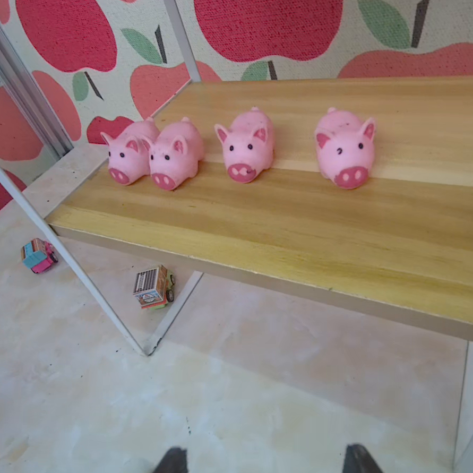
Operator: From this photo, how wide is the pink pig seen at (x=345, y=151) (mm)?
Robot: ~31 millimetres
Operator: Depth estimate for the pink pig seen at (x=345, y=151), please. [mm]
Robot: ~187 millimetres
